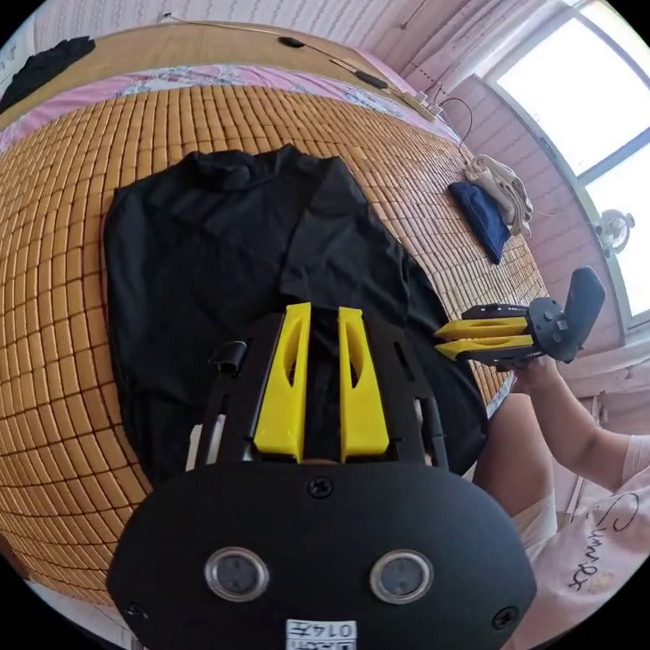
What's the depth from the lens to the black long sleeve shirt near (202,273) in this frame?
I'd say 9.2 in.
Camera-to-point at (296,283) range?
10.8 in or so.
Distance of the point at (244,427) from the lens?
Roughly 2.6 in.
